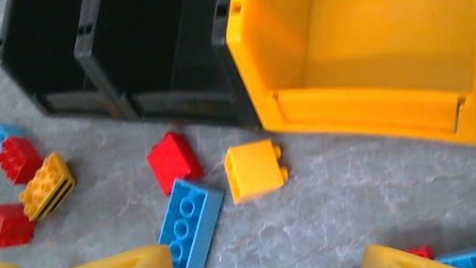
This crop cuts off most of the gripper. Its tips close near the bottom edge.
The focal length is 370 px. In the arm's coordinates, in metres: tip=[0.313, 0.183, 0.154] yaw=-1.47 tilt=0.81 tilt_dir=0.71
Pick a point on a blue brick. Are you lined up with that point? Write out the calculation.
Blue brick: at (194, 205)
Where the gripper would land if lowered vertically: (390, 224)
Error right in the picture: about -0.126 m
Error up in the picture: about 0.010 m
Picture right, in the arm's axes = (cos(yaw), sin(yaw)) = (cos(-1.47), sin(-1.47)) = (0.101, -0.995)
Picture up, in the arm's axes = (-sin(yaw), cos(yaw)) = (0.995, 0.101)
Move = error right * picture right + error up * picture up = -0.126 * (0.101, -0.995) + 0.010 * (0.995, 0.101) = (-0.003, 0.126) m
Goal = tip + move = (0.313, 0.183) + (-0.003, 0.126) = (0.310, 0.309) m
Length of the move = sqrt((-0.003)^2 + 0.126^2) = 0.126 m
Lined up (within 0.02 m)? 0.126 >= 0.02, so no
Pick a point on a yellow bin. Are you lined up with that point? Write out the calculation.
Yellow bin: at (398, 53)
Where the gripper would land if lowered vertically: (390, 224)
Error right in the picture: about 0.012 m
Error up in the picture: about 0.099 m
Picture right, in the arm's axes = (cos(yaw), sin(yaw)) = (cos(-1.47), sin(-1.47)) = (0.101, -0.995)
Picture up, in the arm's axes = (-sin(yaw), cos(yaw)) = (0.995, 0.101)
Move = error right * picture right + error up * picture up = 0.012 * (0.101, -0.995) + 0.099 * (0.995, 0.101) = (0.100, -0.002) m
Goal = tip + move = (0.313, 0.183) + (0.100, -0.002) = (0.413, 0.181) m
Length of the move = sqrt(0.100^2 + (-0.002)^2) = 0.100 m
Lined up (within 0.02 m)? 0.100 >= 0.02, so no
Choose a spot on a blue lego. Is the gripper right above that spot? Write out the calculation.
Blue lego: at (1, 132)
Where the gripper would land if lowered vertically: (390, 224)
Error right in the picture: about -0.408 m
Error up in the picture: about 0.084 m
Picture right, in the arm's axes = (cos(yaw), sin(yaw)) = (cos(-1.47), sin(-1.47)) = (0.101, -0.995)
Picture up, in the arm's axes = (-sin(yaw), cos(yaw)) = (0.995, 0.101)
Move = error right * picture right + error up * picture up = -0.408 * (0.101, -0.995) + 0.084 * (0.995, 0.101) = (0.042, 0.414) m
Goal = tip + move = (0.313, 0.183) + (0.042, 0.414) = (0.355, 0.597) m
Length of the move = sqrt(0.042^2 + 0.414^2) = 0.416 m
Lined up (within 0.02 m)? 0.416 >= 0.02, so no
